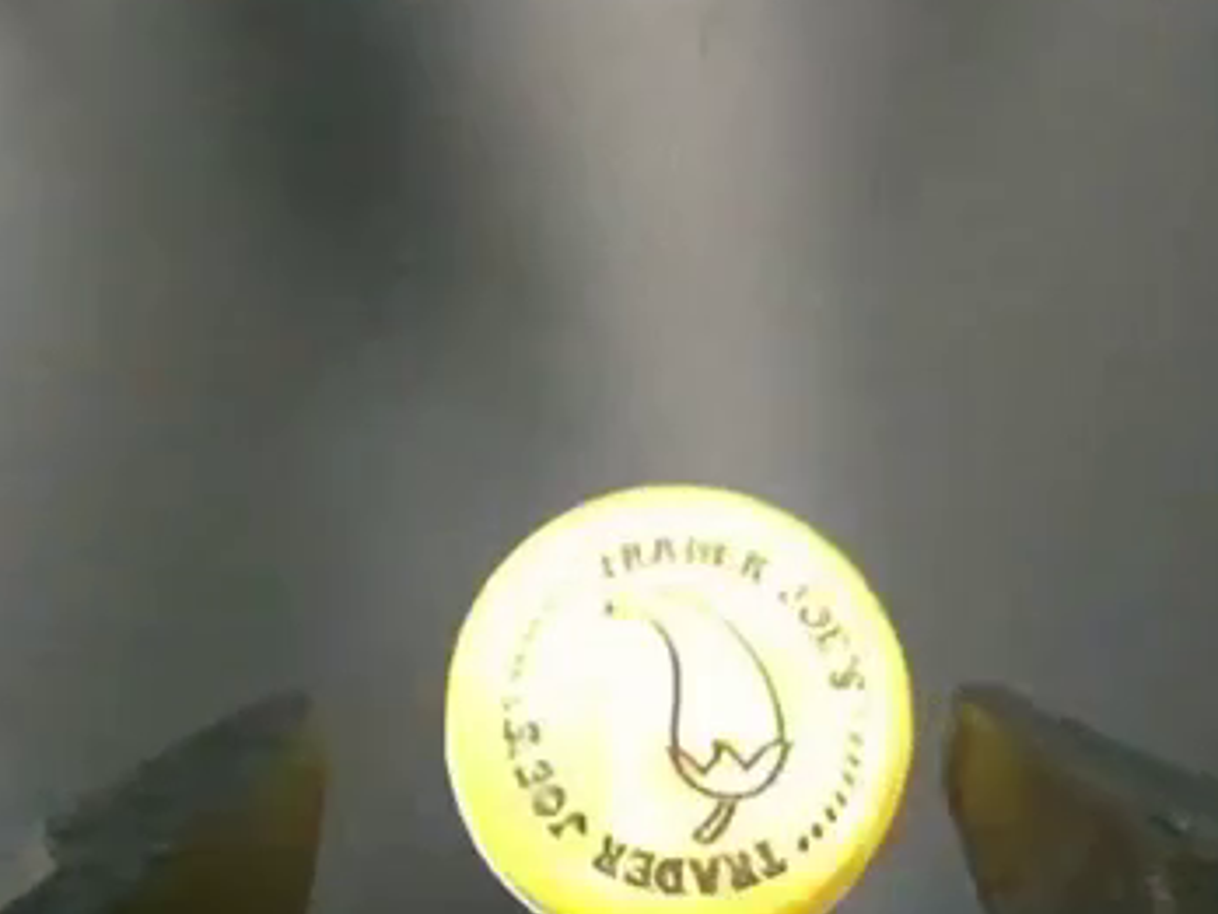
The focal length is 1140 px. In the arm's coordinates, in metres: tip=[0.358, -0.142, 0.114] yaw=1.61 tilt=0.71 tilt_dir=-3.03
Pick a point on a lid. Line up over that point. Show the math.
Lid: at (680, 677)
Spot straight below the gripper: (642, 741)
Offset right in the picture ≈ 0.004 m
Offset up in the picture ≈ 0.007 m
Picture right, in the arm's axes = (cos(yaw), sin(yaw)) = (cos(1.61), sin(1.61)) = (-0.039, 0.999)
Picture up, in the arm's axes = (-sin(yaw), cos(yaw)) = (-0.999, -0.039)
Move = offset right × picture right + offset up × picture up = 0.004 × (-0.039, 0.999) + 0.007 × (-0.999, -0.039) = (-0.007, 0.004) m
New position = tip + move = (0.358, -0.142) + (-0.007, 0.004) = (0.351, -0.138) m
Distance to move = √((-0.007)² + 0.004²) = 0.008 m
Lined up before moving (within 0.02 m)? 0.008 < 0.02, so yes
